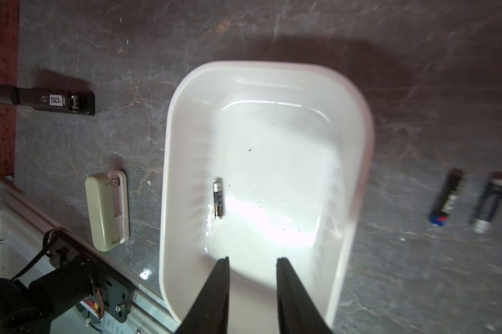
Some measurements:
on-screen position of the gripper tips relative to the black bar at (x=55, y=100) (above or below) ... below
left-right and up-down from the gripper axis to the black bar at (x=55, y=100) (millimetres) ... 272 to the left and 45 up
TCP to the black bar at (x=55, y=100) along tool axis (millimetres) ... 203
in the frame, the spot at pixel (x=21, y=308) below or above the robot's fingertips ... below
